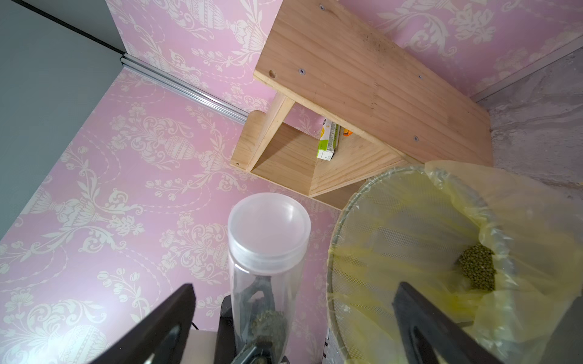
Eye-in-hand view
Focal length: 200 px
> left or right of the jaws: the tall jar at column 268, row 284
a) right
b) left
b)
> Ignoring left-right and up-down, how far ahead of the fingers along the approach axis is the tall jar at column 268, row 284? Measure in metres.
0.030 metres.
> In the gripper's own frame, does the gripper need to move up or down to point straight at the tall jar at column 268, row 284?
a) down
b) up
a)
